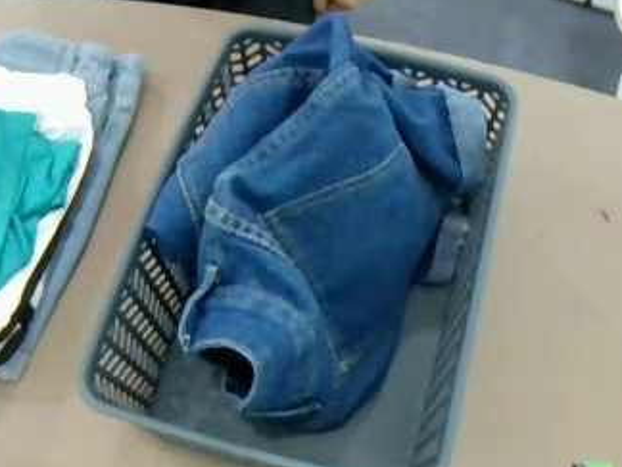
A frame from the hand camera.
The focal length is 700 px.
I'd like the distance from the camera to point <98, 12>.
a: 71.2 centimetres b: 39.1 centimetres c: 129.6 centimetres d: 236.1 centimetres
a
Distance of point <206, 271> relative to point <369, 268>?
a: 11.1 centimetres b: 22.7 centimetres
a
What distance is point <206, 271> from the camera at?
a: 62.1 centimetres b: 42.2 centimetres
b
So how far away from us is point <329, 160> in this picture?
a: 28.2 centimetres b: 42.6 centimetres
b
Distance, point <421, 460> to point <404, 27>?
a: 260.7 centimetres b: 98.2 centimetres c: 424.6 centimetres d: 160.0 centimetres
d
How far does point <98, 12> sit from point <329, 160>?
a: 42.3 centimetres b: 123.2 centimetres c: 60.4 centimetres d: 86.2 centimetres
a
How far is point <421, 460> from where the picture was taken?
a: 25.0 centimetres b: 44.3 centimetres
b
